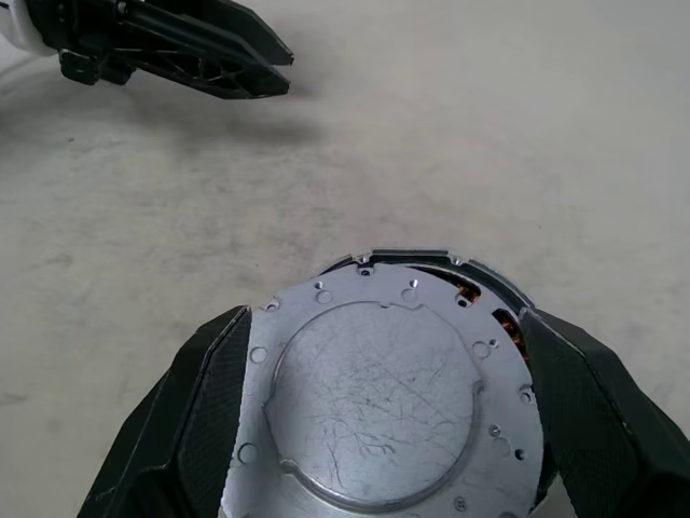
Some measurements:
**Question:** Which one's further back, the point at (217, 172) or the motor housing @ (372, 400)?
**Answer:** The point at (217, 172).

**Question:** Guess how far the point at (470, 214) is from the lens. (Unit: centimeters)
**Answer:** 20.2 cm.

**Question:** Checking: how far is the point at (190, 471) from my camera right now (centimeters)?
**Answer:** 6.4 cm.

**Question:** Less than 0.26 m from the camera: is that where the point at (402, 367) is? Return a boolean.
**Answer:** True

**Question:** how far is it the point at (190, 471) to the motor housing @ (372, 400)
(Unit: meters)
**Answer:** 0.050 m.

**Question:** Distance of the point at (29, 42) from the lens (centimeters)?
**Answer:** 18.4 cm.

